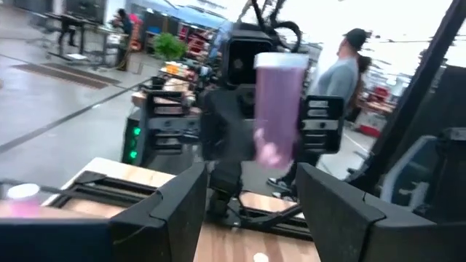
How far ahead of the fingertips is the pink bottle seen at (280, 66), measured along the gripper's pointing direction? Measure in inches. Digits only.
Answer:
3.5
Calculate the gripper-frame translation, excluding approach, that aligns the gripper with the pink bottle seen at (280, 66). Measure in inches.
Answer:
1.0 right, 1.6 up
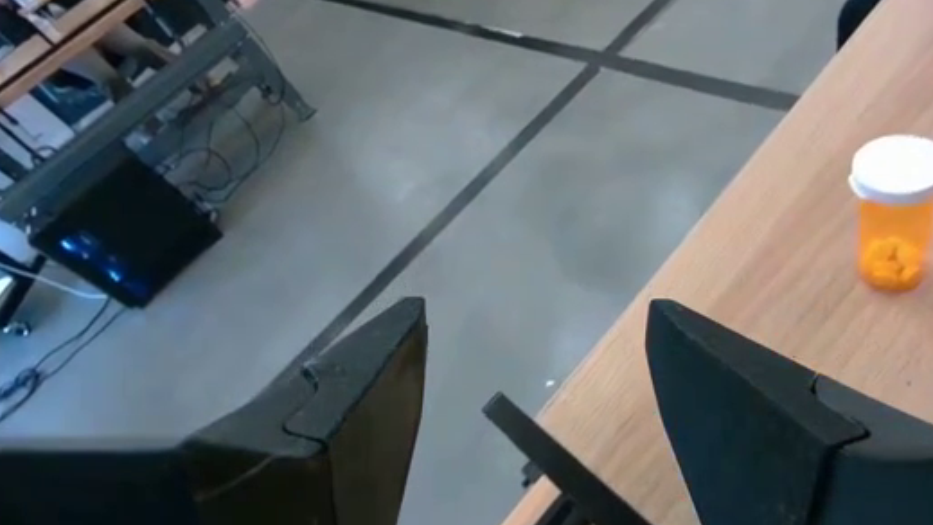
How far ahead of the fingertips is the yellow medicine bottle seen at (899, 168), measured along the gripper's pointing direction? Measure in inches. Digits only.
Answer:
3.4
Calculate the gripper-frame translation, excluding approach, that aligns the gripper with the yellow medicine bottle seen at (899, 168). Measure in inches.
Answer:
4.8 right, 0.4 up
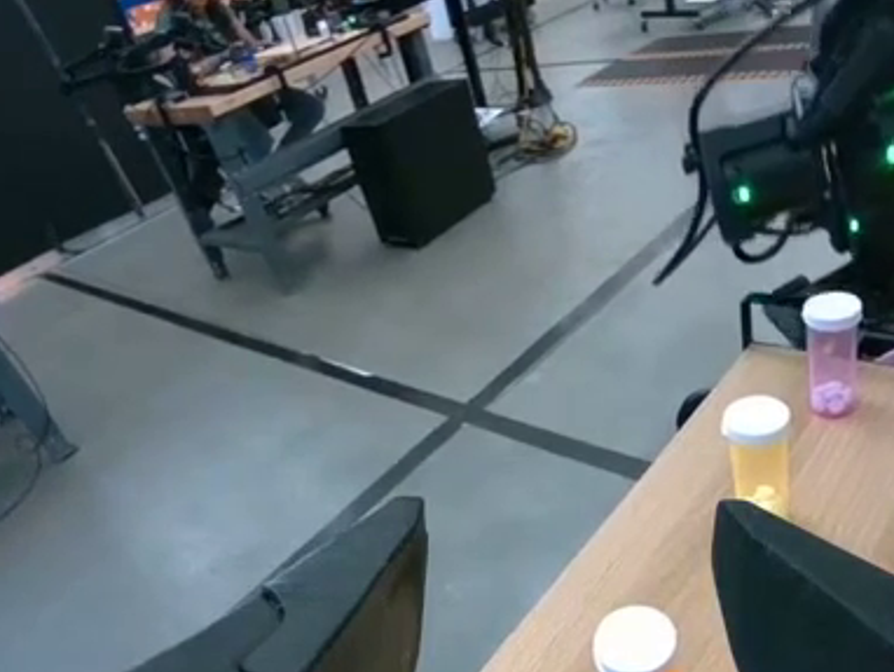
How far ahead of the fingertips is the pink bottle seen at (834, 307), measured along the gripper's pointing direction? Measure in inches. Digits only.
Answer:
10.3
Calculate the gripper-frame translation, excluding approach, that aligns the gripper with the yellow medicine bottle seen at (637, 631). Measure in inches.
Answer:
1.1 right, 3.7 down
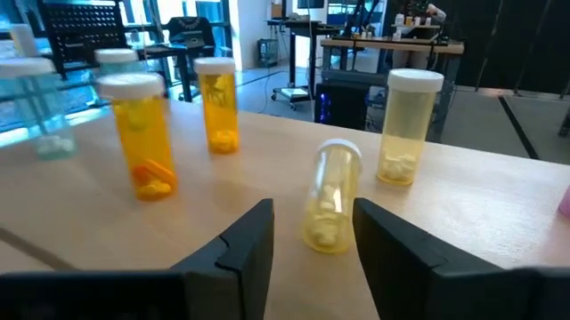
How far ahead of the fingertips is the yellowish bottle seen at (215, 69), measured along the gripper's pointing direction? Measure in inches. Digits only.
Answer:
3.4
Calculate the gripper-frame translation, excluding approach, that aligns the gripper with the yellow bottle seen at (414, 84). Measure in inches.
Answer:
2.0 right, 1.6 up
